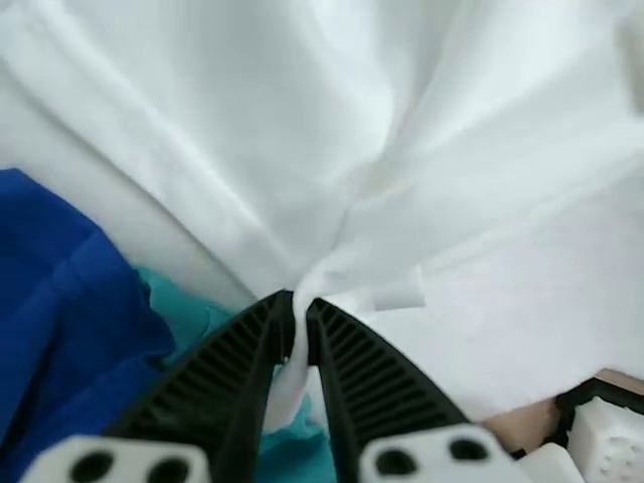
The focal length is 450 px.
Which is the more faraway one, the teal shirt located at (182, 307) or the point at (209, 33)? teal shirt located at (182, 307)
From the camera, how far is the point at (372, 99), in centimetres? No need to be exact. 13
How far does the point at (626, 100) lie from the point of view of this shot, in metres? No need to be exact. 0.13
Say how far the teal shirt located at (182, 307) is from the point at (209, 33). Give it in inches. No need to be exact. 3
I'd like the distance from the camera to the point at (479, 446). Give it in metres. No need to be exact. 0.08
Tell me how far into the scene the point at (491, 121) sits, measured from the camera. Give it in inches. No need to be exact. 5
